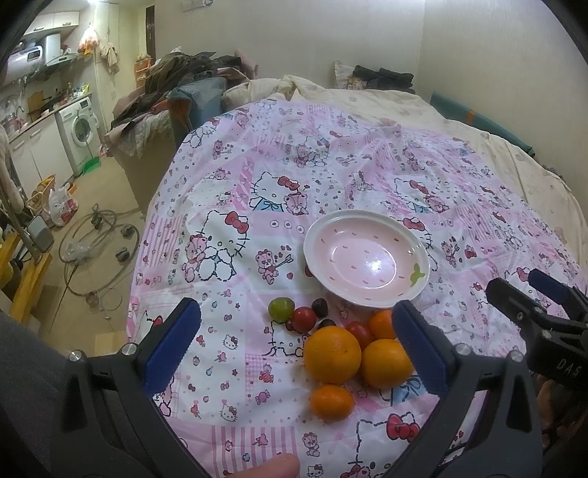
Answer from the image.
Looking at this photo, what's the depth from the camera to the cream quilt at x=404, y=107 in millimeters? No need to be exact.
1064 millimetres
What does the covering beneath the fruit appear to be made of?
Printed fabric
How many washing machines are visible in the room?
There is one washing machine visible.
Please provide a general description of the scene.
The photograph shows an indoor room in which a surface covered with a cartoon-patterned cloth holds a shallow dish and an assortment of fruit. Black gripper fingers with blue inner faces extend into the foreground. Piled fabrics lie at the far side of the surface, and white cabinets and a washing machine stand in the background on the left.
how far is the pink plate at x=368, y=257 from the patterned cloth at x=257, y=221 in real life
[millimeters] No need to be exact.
186 millimetres
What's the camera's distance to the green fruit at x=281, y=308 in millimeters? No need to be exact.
250 millimetres
